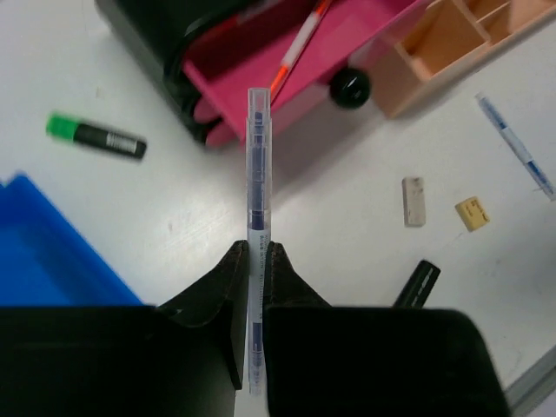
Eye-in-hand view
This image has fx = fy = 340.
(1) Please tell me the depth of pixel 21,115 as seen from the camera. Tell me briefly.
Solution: Along the camera's viewing axis, pixel 21,115 is 379 millimeters out.
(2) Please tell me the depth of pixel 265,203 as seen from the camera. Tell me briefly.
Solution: Along the camera's viewing axis, pixel 265,203 is 142 millimeters out.
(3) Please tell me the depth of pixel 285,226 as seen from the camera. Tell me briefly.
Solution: Along the camera's viewing axis, pixel 285,226 is 377 millimeters out.
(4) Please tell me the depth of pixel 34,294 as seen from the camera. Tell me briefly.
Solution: Along the camera's viewing axis, pixel 34,294 is 332 millimeters out.
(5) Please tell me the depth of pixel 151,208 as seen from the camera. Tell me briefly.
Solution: Along the camera's viewing axis, pixel 151,208 is 372 millimeters out.
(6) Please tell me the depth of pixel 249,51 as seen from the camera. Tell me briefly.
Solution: Along the camera's viewing axis, pixel 249,51 is 263 millimeters out.
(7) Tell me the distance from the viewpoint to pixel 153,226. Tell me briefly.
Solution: Pixel 153,226 sits 369 millimeters from the camera.
